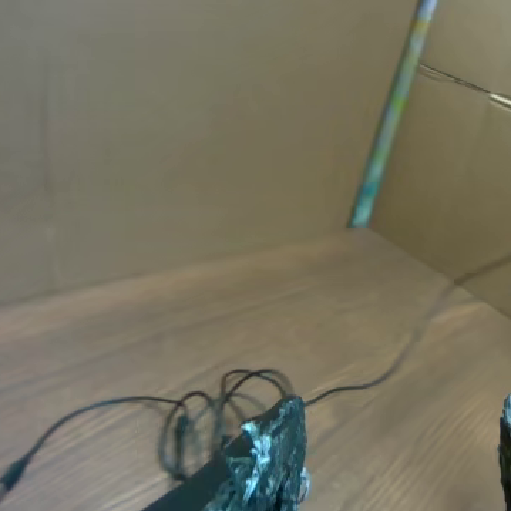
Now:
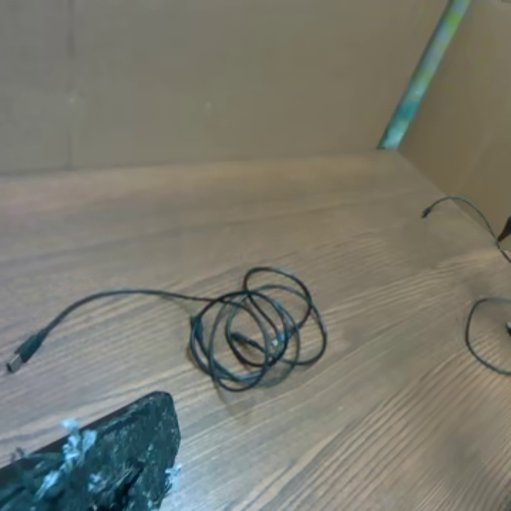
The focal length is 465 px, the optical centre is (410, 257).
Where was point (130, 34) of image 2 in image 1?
[100, 164]
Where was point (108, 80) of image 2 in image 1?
[83, 206]
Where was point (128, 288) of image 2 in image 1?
[115, 398]
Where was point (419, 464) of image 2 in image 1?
out of view
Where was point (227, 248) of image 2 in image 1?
[209, 345]
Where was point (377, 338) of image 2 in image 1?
[366, 409]
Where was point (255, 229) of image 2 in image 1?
[236, 322]
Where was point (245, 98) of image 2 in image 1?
[214, 202]
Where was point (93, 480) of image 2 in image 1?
on the gripper
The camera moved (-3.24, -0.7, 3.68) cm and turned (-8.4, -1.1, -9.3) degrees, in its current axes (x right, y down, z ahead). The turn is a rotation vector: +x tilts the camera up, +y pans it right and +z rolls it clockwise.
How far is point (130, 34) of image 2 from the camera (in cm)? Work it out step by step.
Same point in image 1: (100, 164)
Lens distortion: small
With the camera's turn undone = (100, 164) rotated by (8.4, 1.1, 9.3) degrees = (123, 41)
Parallax in x = 123 - 130 = -7 px, too small to triangulate
Depth ≈ 61.0 cm
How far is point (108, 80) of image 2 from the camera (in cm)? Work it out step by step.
Same point in image 1: (83, 206)
Lens distortion: small
With the camera's turn undone = (83, 206) rotated by (8.4, 1.1, 9.3) degrees = (103, 83)
Parallax in x = 103 - 108 = -5 px, too small to triangulate
Depth ≈ 63.0 cm
